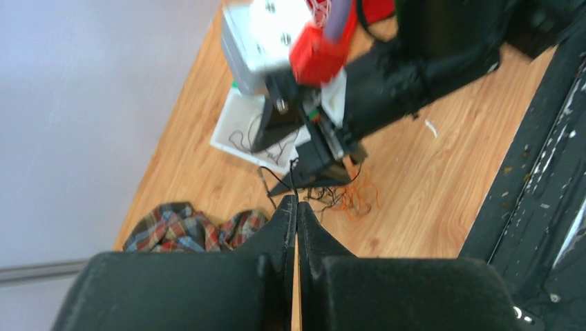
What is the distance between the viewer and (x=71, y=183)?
629 mm

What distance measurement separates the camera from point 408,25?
15.9 centimetres

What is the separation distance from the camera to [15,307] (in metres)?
0.54

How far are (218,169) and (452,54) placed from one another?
1.848 ft

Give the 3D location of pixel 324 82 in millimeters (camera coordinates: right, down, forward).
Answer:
(13, -43, 150)

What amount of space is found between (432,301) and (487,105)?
51.4 centimetres

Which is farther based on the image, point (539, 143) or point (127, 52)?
point (127, 52)

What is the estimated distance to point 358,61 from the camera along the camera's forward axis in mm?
201

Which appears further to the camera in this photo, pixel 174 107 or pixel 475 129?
pixel 174 107

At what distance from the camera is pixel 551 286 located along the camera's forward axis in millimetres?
379

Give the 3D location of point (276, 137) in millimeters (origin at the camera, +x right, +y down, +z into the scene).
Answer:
(-21, -30, 285)

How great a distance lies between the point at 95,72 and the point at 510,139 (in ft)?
2.45

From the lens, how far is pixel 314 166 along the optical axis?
0.628ft

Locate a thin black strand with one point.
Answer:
(296, 191)

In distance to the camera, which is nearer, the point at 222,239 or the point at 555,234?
the point at 555,234

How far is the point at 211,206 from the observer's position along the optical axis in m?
0.65

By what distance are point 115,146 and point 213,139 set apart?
27.5cm

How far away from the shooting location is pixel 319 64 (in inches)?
5.29
